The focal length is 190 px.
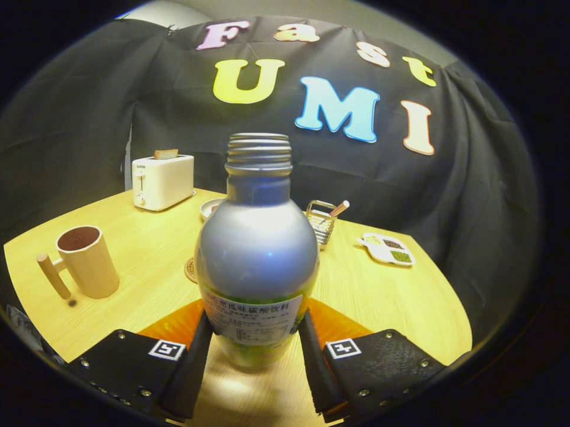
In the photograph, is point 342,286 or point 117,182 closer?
point 342,286

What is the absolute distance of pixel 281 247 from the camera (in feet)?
0.25

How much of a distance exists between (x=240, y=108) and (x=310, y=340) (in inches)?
33.74

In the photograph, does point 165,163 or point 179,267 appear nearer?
point 179,267

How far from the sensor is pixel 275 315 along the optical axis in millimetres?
82

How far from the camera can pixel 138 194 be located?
0.46 meters

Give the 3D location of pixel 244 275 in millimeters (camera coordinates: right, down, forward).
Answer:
(-15, 28, 71)

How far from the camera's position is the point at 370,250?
44.5cm

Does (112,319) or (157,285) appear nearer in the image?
(112,319)

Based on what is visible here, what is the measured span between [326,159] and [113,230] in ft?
2.44

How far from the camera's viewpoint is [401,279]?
356 millimetres

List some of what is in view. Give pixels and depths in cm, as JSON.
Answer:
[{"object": "desk", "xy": [149, 249], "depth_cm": 31.8}]

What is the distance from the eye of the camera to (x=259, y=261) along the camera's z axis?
2.84 inches

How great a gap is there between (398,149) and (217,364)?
850mm

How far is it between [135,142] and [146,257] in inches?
39.79

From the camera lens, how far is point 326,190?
728 mm

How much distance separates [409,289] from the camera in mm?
323

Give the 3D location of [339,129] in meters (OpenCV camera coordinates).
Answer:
(0.213, -0.357, 0.647)
